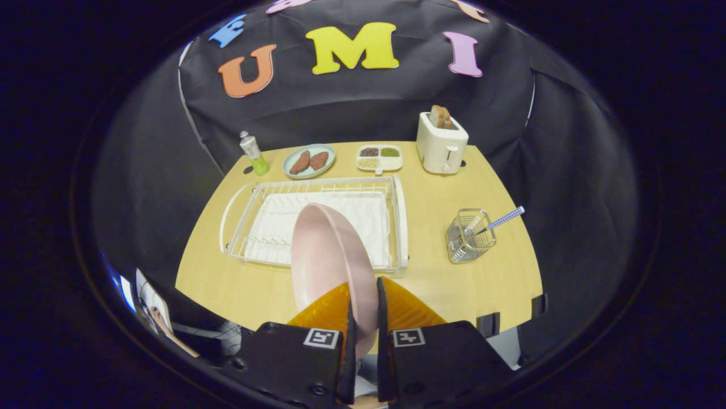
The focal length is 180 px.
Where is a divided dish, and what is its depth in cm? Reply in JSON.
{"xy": [379, 158], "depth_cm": 63.2}
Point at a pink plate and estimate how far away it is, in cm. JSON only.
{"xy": [326, 256], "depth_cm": 22.0}
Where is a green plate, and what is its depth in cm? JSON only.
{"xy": [309, 161], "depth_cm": 64.1}
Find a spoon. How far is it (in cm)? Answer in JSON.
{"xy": [503, 219], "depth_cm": 27.6}
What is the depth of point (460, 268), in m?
0.353
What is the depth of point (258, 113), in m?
0.611
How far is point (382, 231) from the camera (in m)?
0.426
